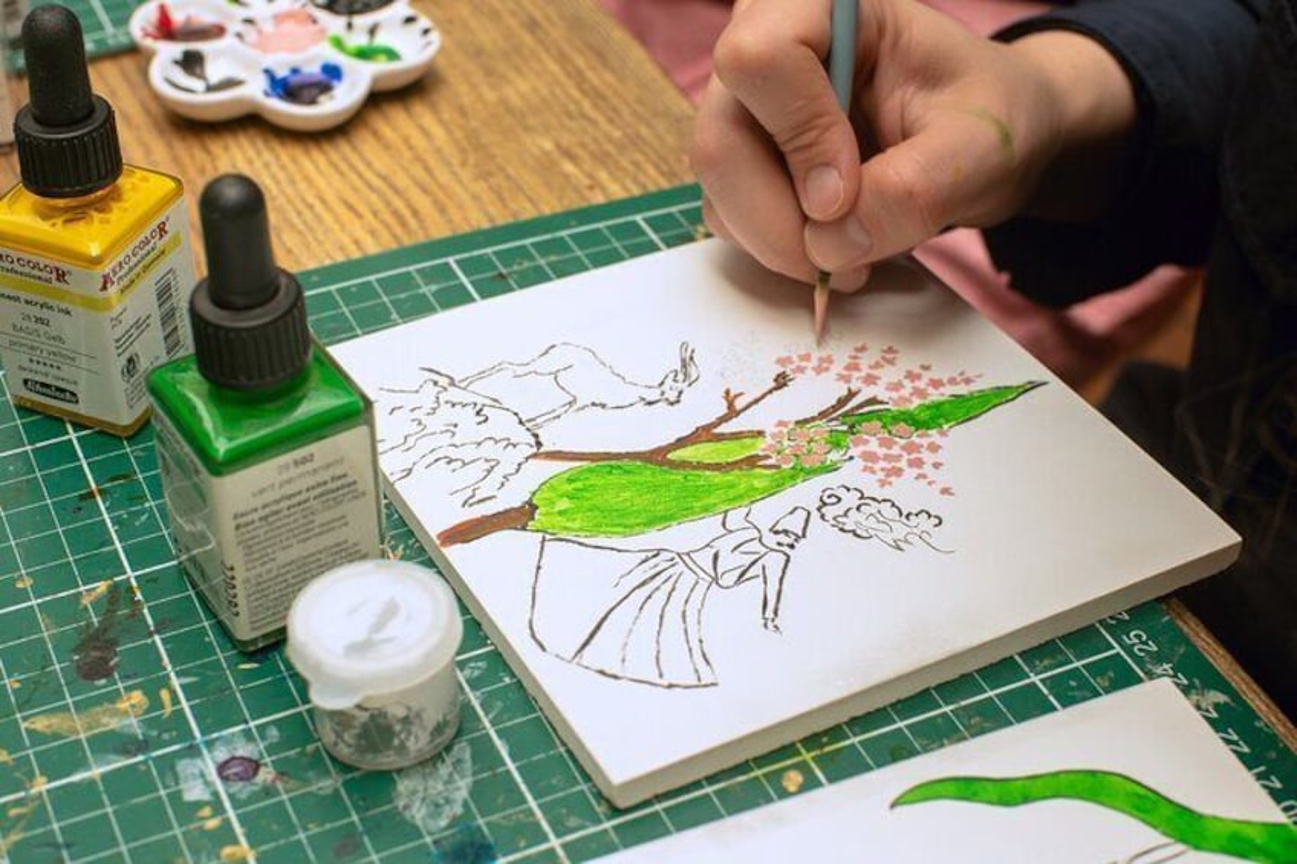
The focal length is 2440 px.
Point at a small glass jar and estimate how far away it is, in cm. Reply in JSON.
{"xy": [378, 661], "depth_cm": 43.3}
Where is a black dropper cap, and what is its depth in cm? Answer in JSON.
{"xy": [245, 295], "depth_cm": 43.6}
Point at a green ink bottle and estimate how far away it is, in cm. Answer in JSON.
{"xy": [259, 432], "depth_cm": 44.2}
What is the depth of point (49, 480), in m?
0.51
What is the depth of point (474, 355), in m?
0.54
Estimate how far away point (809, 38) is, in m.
0.53
